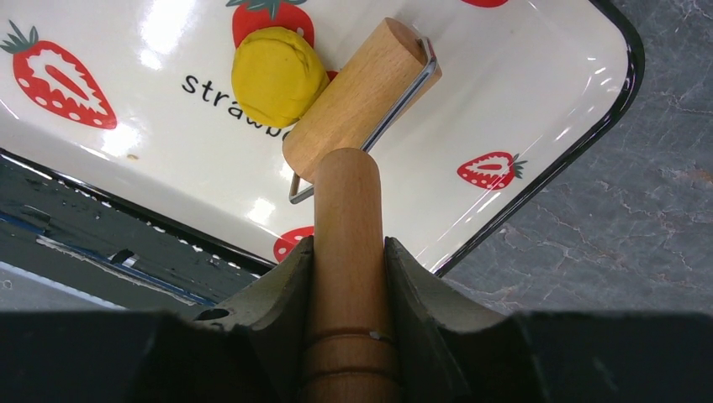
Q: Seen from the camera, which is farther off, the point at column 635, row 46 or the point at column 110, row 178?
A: the point at column 110, row 178
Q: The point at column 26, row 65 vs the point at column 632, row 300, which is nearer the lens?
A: the point at column 26, row 65
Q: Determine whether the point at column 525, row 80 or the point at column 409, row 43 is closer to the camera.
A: the point at column 409, row 43
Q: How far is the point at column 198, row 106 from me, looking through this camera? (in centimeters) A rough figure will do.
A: 23cm
